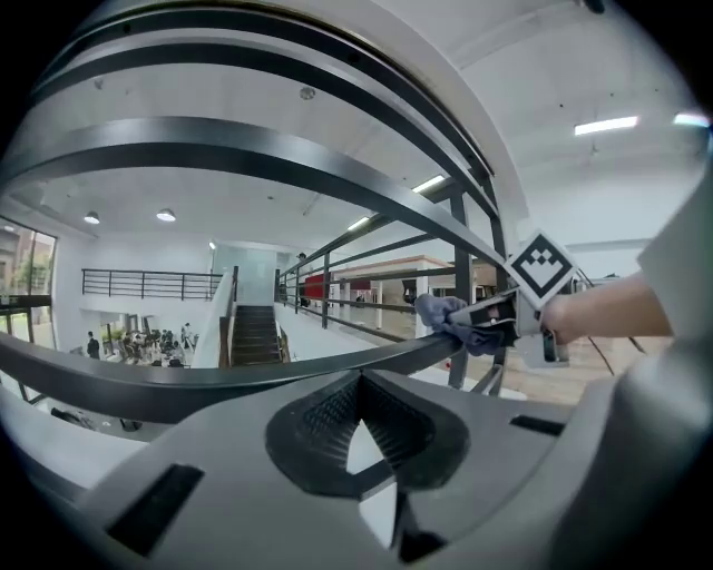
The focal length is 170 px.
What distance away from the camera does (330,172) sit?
0.184m

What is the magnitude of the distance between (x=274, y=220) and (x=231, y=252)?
2.739 metres

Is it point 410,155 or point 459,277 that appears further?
point 410,155

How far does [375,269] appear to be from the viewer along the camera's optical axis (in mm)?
1512

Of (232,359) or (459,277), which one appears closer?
(459,277)

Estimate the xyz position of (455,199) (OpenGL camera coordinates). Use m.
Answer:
(0.418, 0.392, -0.640)

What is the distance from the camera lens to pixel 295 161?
0.591ft

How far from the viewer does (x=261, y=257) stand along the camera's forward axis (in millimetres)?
7171

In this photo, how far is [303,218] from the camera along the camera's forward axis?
6361 mm

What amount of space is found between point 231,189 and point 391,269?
6249 mm

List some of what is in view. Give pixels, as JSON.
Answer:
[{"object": "handrail", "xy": [188, 383]}]

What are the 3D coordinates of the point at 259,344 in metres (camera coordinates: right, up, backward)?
(-2.788, -1.551, -4.123)

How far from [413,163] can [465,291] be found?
4.337m

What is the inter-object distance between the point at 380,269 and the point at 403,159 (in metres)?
3.652

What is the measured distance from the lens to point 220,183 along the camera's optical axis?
3.859m

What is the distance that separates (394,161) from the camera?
3.546m

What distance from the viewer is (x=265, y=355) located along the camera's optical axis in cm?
393.3
